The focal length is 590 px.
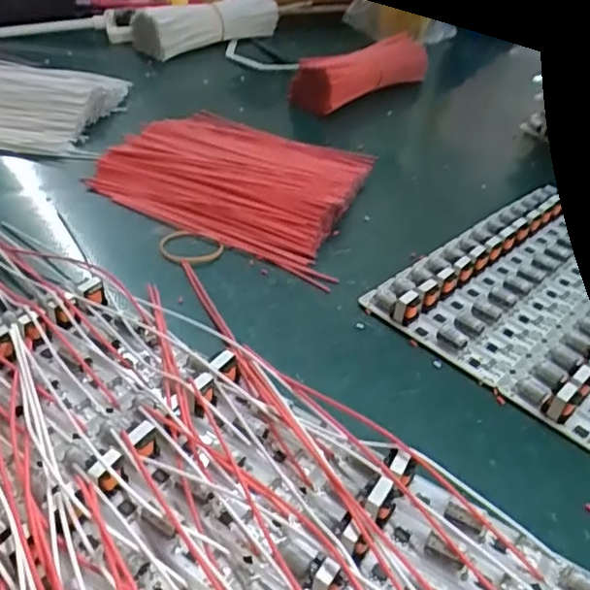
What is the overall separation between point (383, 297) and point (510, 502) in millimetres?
108

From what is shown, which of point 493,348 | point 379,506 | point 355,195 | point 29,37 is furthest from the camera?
point 29,37

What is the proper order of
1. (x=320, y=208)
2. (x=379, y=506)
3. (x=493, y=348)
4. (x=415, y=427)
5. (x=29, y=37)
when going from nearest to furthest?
1. (x=379, y=506)
2. (x=415, y=427)
3. (x=493, y=348)
4. (x=320, y=208)
5. (x=29, y=37)

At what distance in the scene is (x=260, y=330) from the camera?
26.6 centimetres

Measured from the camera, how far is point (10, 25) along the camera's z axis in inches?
20.89

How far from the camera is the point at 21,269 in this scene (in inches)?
10.88

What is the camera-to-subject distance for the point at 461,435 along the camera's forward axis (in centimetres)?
22.6

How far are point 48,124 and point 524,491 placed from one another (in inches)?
14.11

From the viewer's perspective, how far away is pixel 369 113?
0.52m

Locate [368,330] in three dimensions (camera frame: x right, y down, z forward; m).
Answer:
(0.034, 0.016, 0.272)

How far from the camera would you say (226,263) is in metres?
0.30

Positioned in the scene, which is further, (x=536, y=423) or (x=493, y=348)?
(x=493, y=348)

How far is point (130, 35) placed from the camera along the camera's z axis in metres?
0.54

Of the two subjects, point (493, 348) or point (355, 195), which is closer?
point (493, 348)

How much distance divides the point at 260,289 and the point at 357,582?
0.15m

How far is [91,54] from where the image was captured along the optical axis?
1.809 ft

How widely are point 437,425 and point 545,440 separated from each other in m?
0.04

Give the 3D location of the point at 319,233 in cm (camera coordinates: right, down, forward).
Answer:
(1.3, -3.3, 32.1)

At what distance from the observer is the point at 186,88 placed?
52.5 cm

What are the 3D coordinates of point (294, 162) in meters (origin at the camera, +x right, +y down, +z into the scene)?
(0.000, -0.085, 0.379)

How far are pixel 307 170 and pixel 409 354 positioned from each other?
155 mm

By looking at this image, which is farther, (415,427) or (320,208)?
(320,208)

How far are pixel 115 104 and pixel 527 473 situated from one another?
1.200 ft
